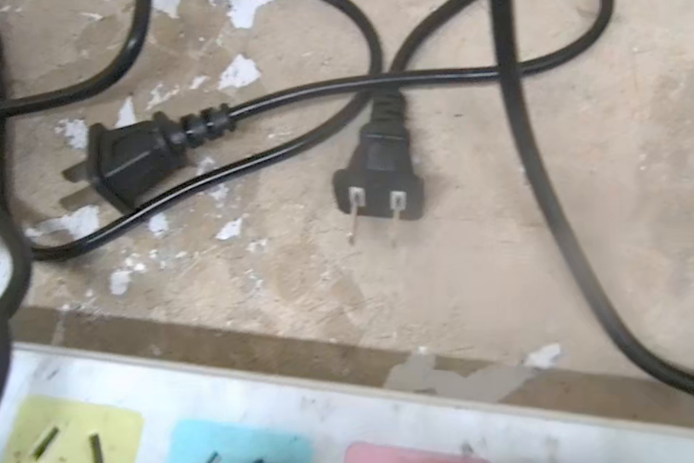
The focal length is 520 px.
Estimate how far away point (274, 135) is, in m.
0.182
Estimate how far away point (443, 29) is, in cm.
18.9
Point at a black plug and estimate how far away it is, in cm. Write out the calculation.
Location: (380, 190)
Edge pixels: (334, 173), (411, 157)
Size in the image = sqrt((411 - 334)^2 + (173 - 157)^2) = 79 px
Real size ≈ 2.4 cm
Distance from the camera = focal length * real size / size in the image = 520 * 2.4 / 79 = 15.8 cm
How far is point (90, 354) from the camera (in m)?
0.133
